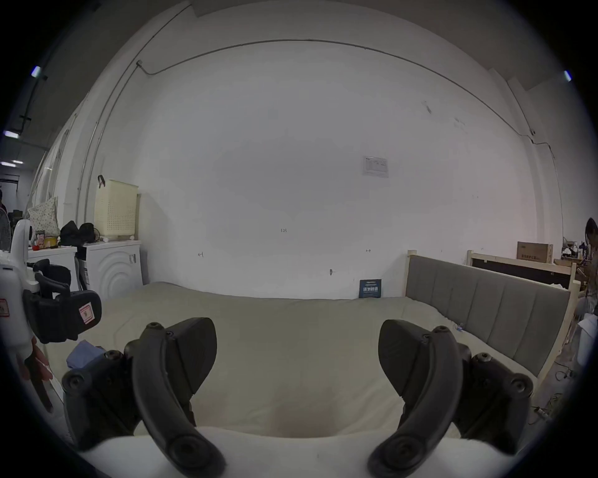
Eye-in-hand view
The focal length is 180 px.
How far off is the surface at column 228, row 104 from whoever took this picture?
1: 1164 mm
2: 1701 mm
1: 1164 mm

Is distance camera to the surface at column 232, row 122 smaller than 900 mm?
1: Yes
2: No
2: No

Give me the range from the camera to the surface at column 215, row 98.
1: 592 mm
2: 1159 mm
2: 1159 mm

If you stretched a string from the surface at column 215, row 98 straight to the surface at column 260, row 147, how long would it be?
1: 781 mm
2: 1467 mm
1: 781 mm

